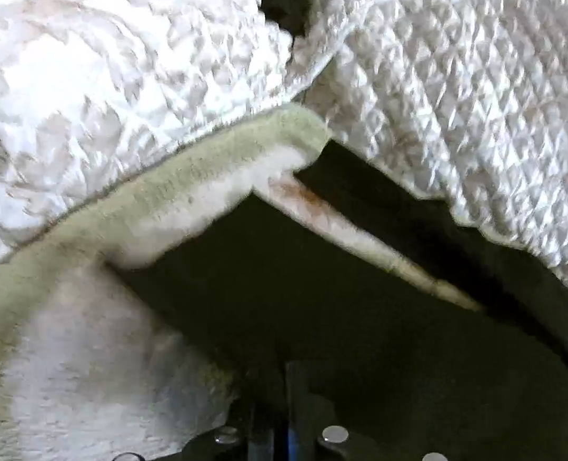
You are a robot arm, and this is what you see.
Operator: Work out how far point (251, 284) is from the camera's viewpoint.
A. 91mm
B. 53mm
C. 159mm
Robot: C
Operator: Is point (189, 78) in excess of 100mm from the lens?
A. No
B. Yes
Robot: B
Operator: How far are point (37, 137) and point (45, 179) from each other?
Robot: 26mm
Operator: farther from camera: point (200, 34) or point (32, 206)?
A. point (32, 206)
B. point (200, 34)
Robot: B
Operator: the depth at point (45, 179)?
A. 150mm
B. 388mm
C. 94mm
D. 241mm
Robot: A
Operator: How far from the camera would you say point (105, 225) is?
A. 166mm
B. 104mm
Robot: A
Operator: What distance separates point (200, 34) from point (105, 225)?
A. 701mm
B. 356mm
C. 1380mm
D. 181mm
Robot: D
